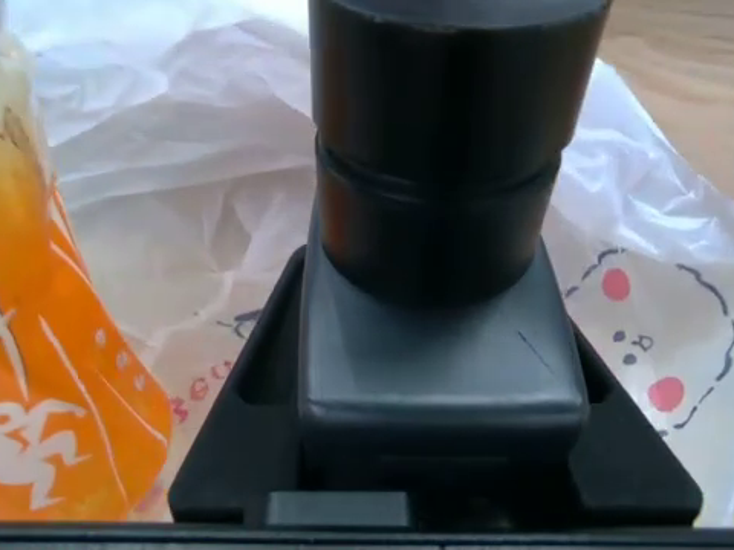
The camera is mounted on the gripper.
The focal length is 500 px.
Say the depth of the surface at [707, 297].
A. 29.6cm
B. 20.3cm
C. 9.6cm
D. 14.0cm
D
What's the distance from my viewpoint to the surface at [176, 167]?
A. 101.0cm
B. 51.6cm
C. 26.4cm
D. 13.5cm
C
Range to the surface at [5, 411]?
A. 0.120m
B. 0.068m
A
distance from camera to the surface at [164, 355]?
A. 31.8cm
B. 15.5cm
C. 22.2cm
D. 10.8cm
C
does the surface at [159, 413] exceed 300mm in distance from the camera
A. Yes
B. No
B
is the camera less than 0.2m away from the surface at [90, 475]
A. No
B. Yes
B
